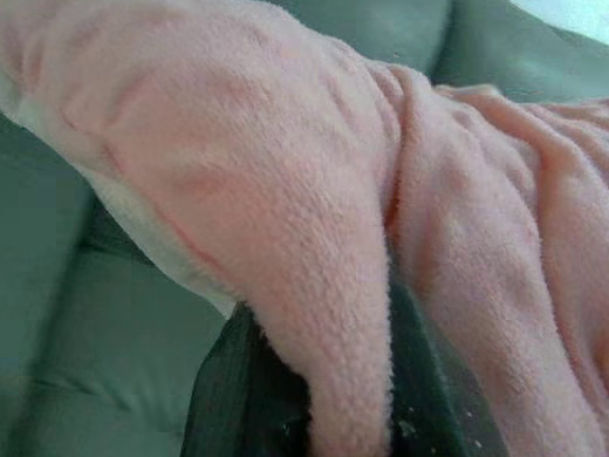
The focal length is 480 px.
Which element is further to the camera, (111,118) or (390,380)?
(111,118)

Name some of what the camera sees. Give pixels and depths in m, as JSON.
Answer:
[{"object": "pink fabric", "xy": [257, 181], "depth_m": 0.065}]

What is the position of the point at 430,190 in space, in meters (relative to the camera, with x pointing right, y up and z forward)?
(0.027, 0.008, 0.102)

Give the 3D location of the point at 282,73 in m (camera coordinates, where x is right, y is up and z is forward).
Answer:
(-0.004, 0.028, 0.085)

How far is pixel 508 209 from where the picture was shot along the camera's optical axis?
0.350 ft

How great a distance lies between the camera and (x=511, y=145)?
5.20 inches

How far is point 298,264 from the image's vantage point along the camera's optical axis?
0.199ft

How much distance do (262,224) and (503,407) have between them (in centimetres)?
4.9

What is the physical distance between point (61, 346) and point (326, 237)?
0.555 meters

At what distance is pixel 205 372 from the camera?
0.066 metres

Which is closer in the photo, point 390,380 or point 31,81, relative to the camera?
point 390,380

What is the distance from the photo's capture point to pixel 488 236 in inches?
3.77

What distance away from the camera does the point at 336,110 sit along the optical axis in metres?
0.089

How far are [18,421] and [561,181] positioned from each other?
0.472m

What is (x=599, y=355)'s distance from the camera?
9.4cm

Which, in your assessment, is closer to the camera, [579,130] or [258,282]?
[258,282]

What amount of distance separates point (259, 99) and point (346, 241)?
0.029 m

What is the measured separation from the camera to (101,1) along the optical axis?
109 mm
